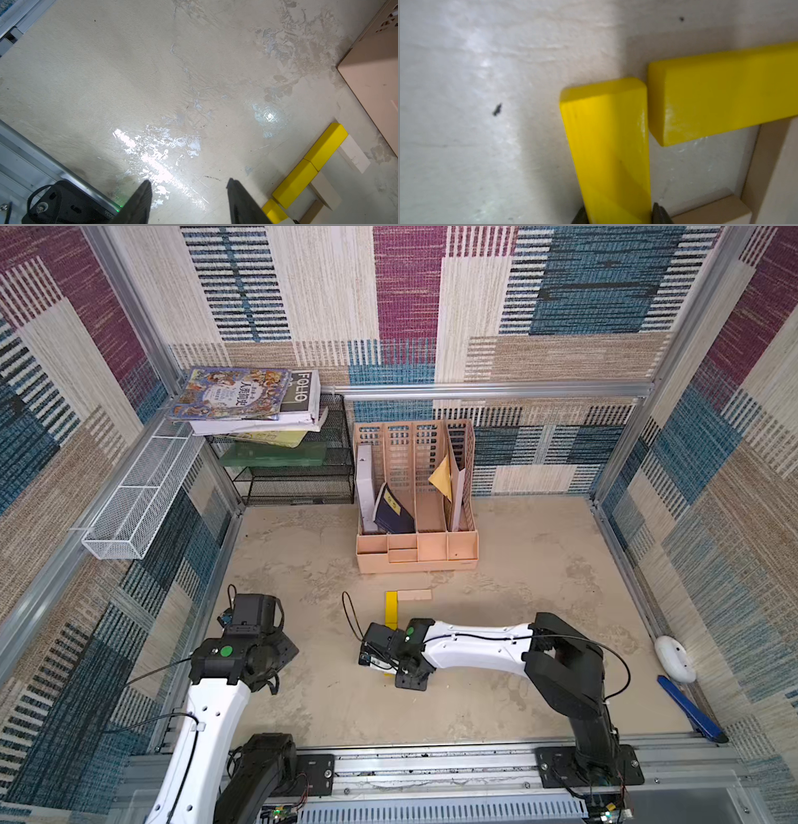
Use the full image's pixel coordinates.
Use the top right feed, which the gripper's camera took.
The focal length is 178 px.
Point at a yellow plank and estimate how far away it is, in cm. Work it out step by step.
Location: (610, 154)
Edge pixels: (578, 179), (649, 166)
Size in pixels = sqrt((649 - 578)**2 + (179 - 166)**2) = 72 px
Physical size ~ 2.9 cm
Distance = focal length * physical size / size in pixels = 178 * 2.9 / 72 = 7.2 cm
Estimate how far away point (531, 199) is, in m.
0.084
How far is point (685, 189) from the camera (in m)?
0.108
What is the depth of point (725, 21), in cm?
7.2
